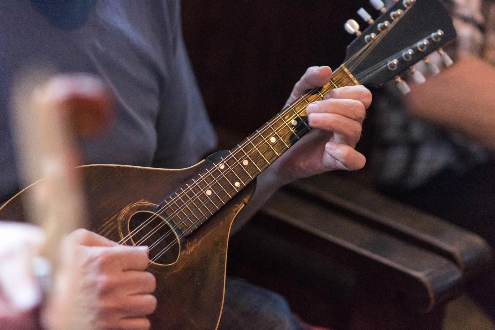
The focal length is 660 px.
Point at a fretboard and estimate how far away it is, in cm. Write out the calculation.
Pixel: (246, 160)
Edges: (174, 221), (350, 73)
Size in pixels = sqrt((350 - 174)^2 + (221 - 73)^2) = 230 px
Physical size ≈ 21.4 cm
Distance = focal length * physical size / size in pixels = 660 * 21.4 / 230 = 61.4 cm
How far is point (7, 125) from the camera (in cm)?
61.2
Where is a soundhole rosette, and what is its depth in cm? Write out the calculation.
Pixel: (153, 235)
Edges: (125, 207), (182, 265)
Size in pixels = sqrt((182 - 125)^2 + (265 - 207)^2) = 81 px
Physical size ≈ 7.4 cm
Distance = focal length * physical size / size in pixels = 660 * 7.4 / 81 = 60.3 cm
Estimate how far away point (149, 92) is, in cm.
71.7
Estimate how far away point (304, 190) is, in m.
0.805
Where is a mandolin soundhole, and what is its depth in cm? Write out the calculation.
Pixel: (155, 237)
Edges: (133, 213), (177, 260)
Size in pixels = sqrt((177 - 133)^2 + (260 - 213)^2) = 64 px
Physical size ≈ 5.8 cm
Distance = focal length * physical size / size in pixels = 660 * 5.8 / 64 = 59.8 cm
